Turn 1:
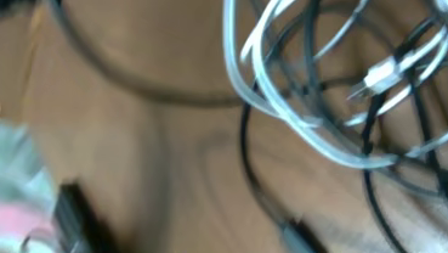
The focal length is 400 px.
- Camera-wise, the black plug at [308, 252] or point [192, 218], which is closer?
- The black plug at [308, 252] is closest.
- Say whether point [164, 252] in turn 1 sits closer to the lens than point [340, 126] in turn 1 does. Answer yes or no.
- No
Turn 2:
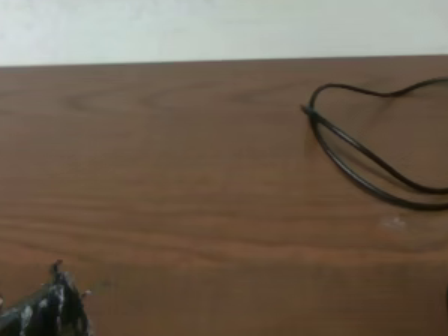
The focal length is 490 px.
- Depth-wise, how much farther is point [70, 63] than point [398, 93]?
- Approximately 18.7 cm.
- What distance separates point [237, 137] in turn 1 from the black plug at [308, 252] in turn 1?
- About 10.2 cm apart.
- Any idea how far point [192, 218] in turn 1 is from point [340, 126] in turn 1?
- roughly 16.0 cm
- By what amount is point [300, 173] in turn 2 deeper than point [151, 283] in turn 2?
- Approximately 7.4 cm.
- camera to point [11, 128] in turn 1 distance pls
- About 85.4 cm from the camera.
